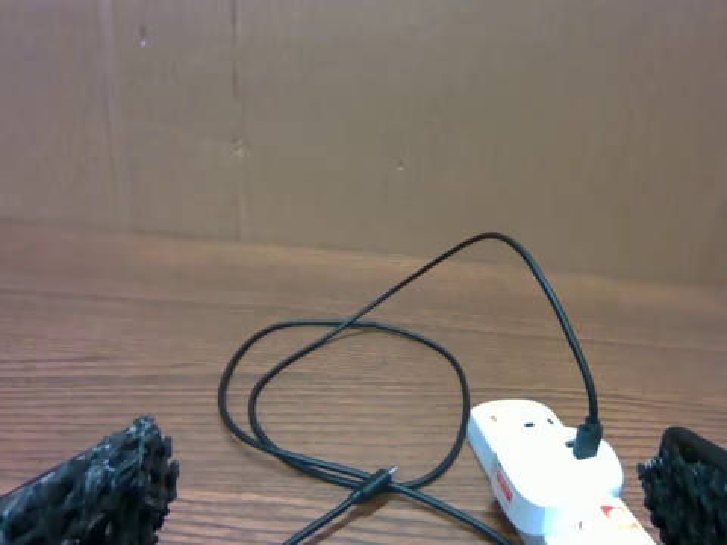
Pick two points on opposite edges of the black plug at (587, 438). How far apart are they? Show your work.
Physical span ≈ 2.2 cm
Opposite edges: (582, 458), (593, 421)
Span in pixels = √((593 - 582)² + (458 - 421)²) = 39 px
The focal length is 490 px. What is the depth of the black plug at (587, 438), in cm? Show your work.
Distance from the camera = focal length × physical span / span in pixels = 490 × 2.2 / 39 = 27.6 cm
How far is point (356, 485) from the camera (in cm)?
30.3
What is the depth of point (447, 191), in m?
0.604
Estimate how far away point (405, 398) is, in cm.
38.3
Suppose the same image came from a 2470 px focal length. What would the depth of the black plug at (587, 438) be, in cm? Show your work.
Distance from the camera = focal length × physical span / span in pixels = 2470 × 2.2 / 39 = 139.3 cm
